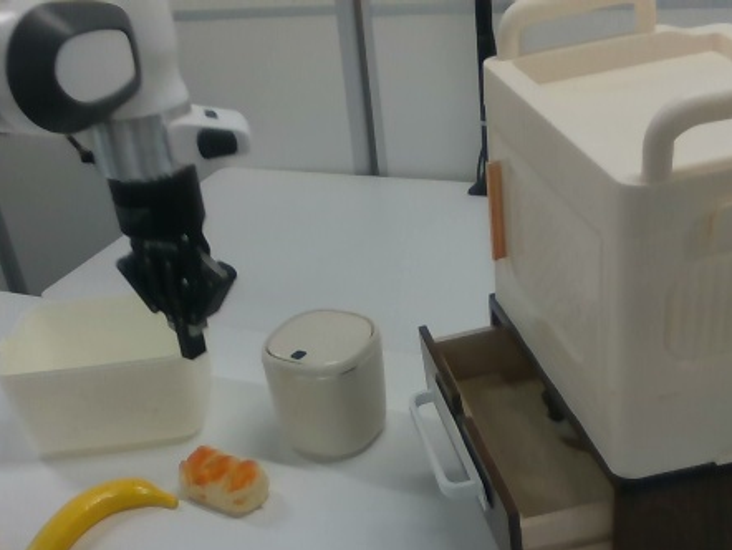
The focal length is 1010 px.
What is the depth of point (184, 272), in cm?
86.9
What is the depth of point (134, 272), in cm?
91.3
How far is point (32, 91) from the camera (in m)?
0.691
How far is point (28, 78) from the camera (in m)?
0.687
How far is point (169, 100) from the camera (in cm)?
79.2
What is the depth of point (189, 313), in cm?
89.7
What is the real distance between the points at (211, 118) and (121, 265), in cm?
17.3
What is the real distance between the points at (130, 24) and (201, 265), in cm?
20.6
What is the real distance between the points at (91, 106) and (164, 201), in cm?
12.1
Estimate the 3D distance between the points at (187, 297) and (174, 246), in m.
0.051
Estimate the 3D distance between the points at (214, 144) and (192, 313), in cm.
15.3
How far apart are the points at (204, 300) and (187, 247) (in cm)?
4.8
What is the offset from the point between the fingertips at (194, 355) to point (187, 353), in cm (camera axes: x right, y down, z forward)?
-0.4, -0.1, -1.3
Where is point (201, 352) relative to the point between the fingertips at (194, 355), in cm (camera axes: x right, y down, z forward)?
0.8, -0.2, -1.3
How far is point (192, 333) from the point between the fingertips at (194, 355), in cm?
3.1
